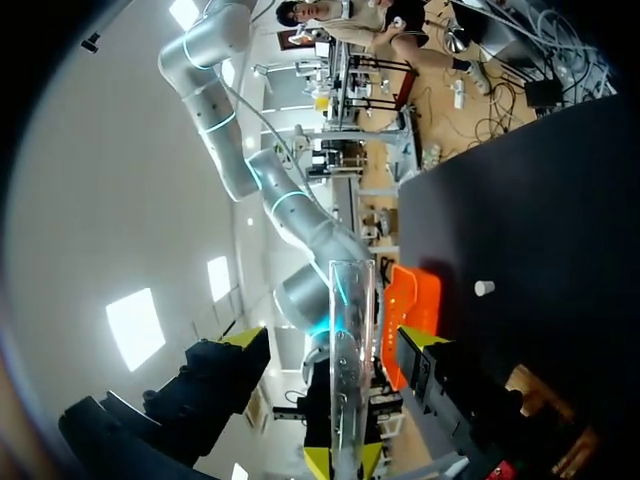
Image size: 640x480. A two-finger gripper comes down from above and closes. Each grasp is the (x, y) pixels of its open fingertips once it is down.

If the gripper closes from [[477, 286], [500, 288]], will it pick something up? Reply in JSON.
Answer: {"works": true}

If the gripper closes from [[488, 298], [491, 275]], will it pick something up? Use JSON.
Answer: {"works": true}

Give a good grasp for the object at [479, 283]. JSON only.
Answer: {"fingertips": [[486, 272], [490, 300]]}

